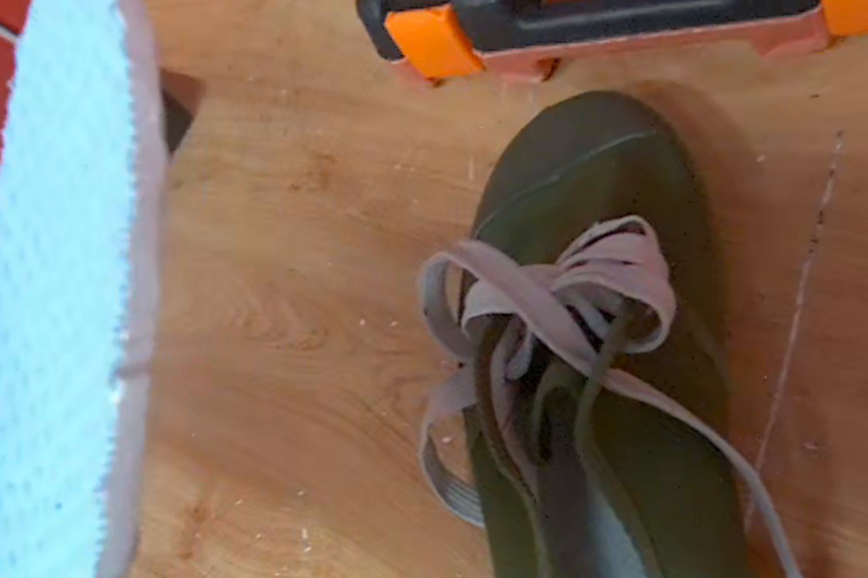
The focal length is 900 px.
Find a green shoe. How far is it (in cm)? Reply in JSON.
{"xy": [590, 391], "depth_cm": 24.7}
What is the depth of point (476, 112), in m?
0.438
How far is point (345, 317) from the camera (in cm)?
42.8
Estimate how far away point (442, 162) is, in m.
0.435
